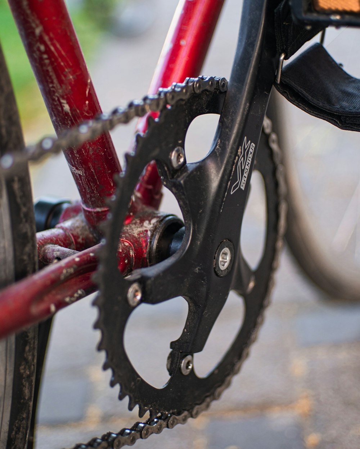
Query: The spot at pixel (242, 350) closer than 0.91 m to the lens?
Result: Yes.
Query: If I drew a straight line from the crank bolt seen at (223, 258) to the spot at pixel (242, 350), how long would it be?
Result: ~0.113 m.
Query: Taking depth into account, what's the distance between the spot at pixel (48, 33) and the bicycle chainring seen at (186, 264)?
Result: ~0.147 m.
